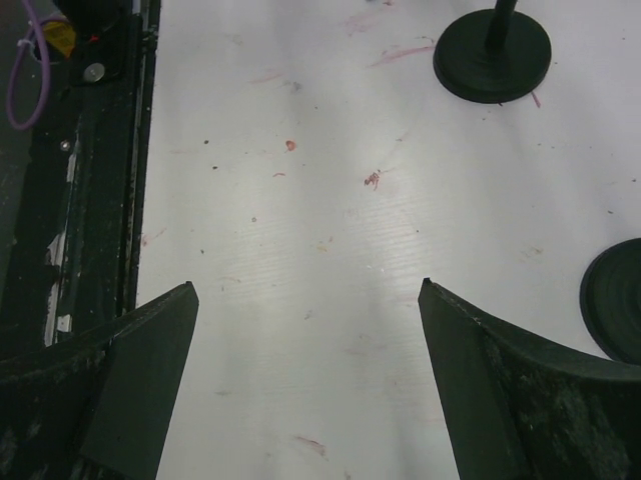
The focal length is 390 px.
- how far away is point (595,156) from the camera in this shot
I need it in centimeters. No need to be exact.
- 34 cm, roughly.
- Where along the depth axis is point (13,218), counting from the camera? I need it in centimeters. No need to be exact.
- 42 cm.
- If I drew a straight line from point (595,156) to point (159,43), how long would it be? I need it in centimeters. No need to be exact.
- My estimate is 49 cm.
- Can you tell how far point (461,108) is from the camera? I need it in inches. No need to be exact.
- Somewhere near 15 in.
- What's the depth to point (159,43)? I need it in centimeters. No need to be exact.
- That's 48 cm.
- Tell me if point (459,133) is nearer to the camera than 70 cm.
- yes
